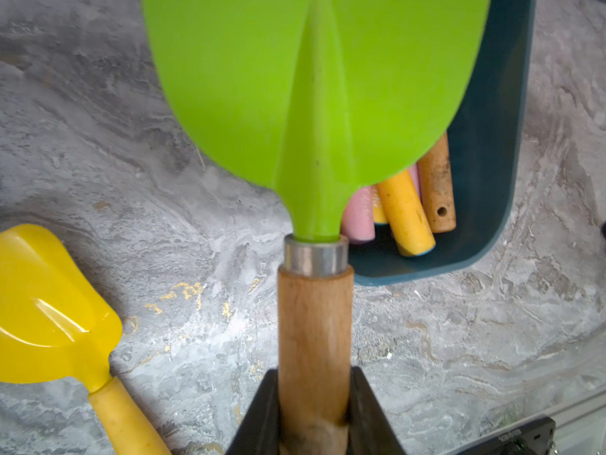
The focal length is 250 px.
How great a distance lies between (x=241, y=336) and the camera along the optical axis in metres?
0.20

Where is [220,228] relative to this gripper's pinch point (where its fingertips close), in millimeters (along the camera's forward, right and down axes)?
(89, -62, -51)

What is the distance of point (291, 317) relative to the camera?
2.57 inches

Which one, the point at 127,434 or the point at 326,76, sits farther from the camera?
the point at 127,434

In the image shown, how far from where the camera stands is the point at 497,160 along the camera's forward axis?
0.18 metres

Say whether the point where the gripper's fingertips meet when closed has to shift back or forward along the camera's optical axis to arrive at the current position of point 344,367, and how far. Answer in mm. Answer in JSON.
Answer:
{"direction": "back", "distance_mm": 26}

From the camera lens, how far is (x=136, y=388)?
0.18 m

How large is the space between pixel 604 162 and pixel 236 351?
49.3 centimetres

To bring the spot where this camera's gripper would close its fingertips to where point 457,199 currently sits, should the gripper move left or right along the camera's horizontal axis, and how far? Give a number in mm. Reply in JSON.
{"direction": "right", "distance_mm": 124}

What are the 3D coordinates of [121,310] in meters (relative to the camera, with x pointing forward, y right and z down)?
(0.172, -0.120, 0.051)

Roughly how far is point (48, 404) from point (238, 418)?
0.412ft

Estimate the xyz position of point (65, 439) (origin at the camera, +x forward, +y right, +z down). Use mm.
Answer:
(174, -159, 133)

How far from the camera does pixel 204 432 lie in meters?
0.20

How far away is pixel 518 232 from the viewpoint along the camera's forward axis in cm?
28.6

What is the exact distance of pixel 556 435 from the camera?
383mm

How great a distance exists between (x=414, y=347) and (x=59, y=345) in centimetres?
28.7

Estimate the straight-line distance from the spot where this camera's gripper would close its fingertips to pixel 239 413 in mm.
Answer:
156

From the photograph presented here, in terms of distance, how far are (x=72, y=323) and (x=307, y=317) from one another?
16.4 cm

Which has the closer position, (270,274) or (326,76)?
(326,76)

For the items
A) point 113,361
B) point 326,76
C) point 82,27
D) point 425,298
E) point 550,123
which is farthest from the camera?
point 550,123

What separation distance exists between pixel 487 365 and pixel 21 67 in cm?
47.5

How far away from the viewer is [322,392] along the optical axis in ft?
0.22

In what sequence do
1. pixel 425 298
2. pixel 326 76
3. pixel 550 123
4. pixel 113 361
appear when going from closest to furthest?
pixel 326 76, pixel 113 361, pixel 425 298, pixel 550 123

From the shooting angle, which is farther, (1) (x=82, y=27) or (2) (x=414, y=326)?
(2) (x=414, y=326)

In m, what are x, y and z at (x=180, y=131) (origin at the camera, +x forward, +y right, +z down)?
(0.167, -0.078, -0.057)

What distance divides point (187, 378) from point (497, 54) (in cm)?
30.6

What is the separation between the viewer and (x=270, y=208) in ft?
0.63
